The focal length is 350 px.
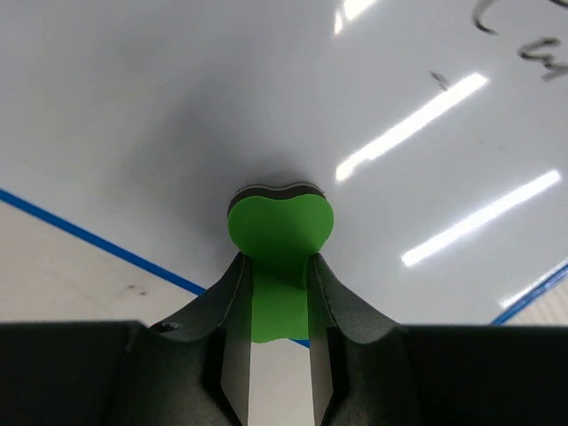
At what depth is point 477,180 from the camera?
146 millimetres

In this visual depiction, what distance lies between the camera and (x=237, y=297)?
9.3 centimetres

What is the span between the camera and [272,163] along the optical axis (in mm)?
143

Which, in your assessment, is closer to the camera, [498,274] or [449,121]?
[449,121]

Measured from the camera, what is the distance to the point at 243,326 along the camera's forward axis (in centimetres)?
9.7

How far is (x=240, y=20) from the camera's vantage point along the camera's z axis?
4.65 inches

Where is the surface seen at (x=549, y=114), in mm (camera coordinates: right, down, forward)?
(101, -40, 132)

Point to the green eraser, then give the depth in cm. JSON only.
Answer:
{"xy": [281, 217], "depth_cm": 13.2}

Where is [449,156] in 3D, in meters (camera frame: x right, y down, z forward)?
(0.066, -0.025, 0.141)

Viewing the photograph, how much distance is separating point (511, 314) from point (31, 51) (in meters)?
0.244

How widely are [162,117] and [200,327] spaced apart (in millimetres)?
93

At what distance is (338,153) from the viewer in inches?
5.52

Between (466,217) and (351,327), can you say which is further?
(466,217)

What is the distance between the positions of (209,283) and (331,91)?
0.107 metres

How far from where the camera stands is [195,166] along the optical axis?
5.65 inches

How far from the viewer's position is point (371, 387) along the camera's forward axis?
5.0 cm

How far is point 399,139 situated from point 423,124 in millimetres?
10
